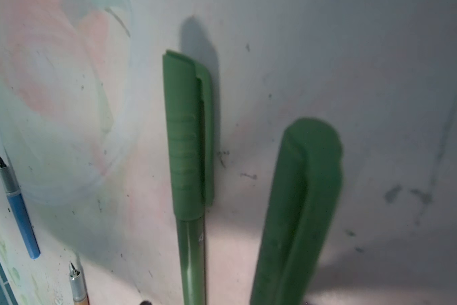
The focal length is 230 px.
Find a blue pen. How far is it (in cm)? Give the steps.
Position in the image: (12, 191)
Opposite edges: (1, 158), (34, 258)
Apparent size = sqrt((34 - 1)^2 + (258 - 158)^2) = 105 px
Real size: about 11.7 cm
Depth = focal length * real size / apparent size = 230 * 11.7 / 105 = 25.6 cm
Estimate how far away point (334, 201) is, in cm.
6.8
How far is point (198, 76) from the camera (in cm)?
7.6
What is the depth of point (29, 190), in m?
0.24
